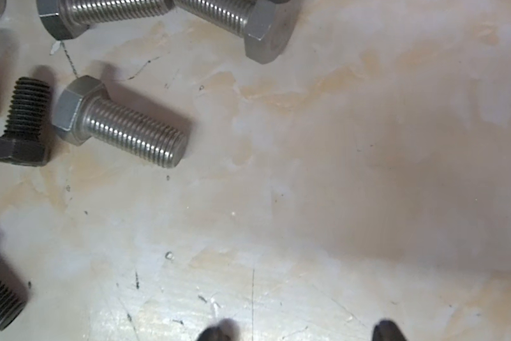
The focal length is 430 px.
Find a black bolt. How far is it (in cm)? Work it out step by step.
Position in the image: (18, 148)
Edge pixels: (14, 164), (27, 77)
Span in the image = sqrt((27 - 14)^2 + (164 - 77)^2) = 88 px
Real span: about 3.6 cm
Distance from the camera = focal length * real span / span in the image = 430 * 3.6 / 88 = 17.6 cm
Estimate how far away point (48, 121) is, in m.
0.20
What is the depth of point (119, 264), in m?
0.19
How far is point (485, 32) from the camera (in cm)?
17.5
